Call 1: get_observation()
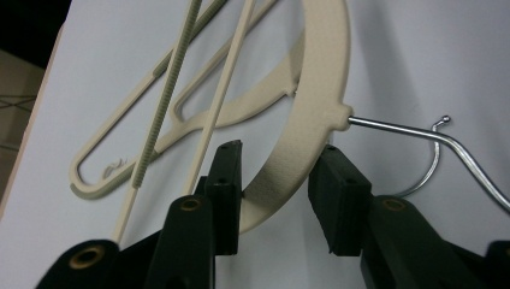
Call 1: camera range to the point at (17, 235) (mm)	289
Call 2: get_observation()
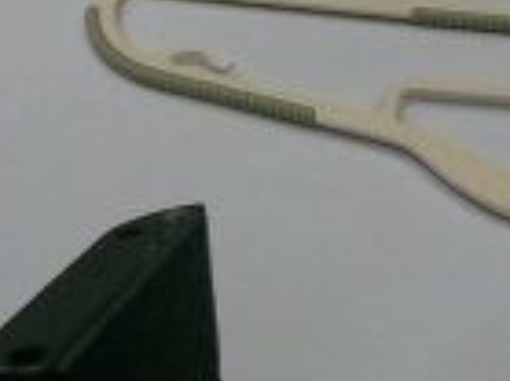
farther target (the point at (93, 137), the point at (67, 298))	point at (93, 137)
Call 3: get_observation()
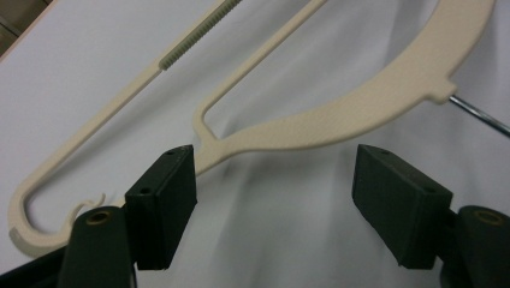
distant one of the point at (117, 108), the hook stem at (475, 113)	point at (117, 108)
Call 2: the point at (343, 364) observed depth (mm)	224
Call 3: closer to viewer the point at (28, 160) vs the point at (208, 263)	point at (208, 263)
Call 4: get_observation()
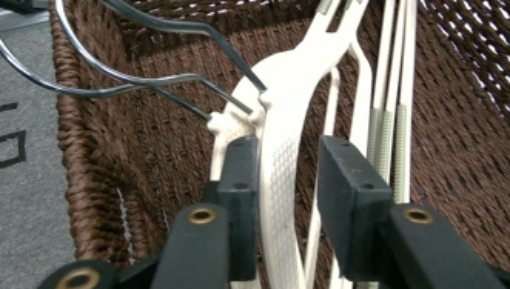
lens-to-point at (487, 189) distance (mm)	221
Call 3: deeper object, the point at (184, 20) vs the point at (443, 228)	point at (184, 20)
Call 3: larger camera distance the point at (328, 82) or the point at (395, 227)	point at (328, 82)
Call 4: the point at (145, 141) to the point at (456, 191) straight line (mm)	217
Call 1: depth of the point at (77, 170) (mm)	263
